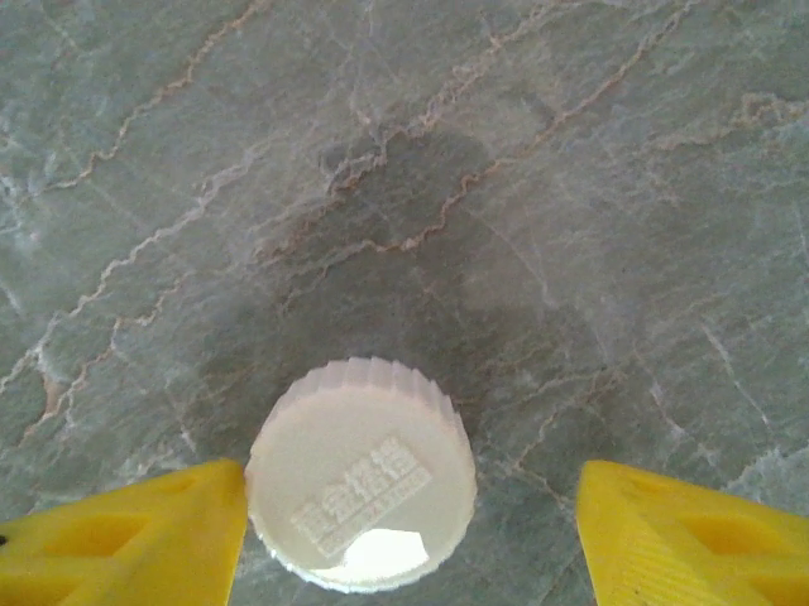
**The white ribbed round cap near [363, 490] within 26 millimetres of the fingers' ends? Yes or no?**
Yes.

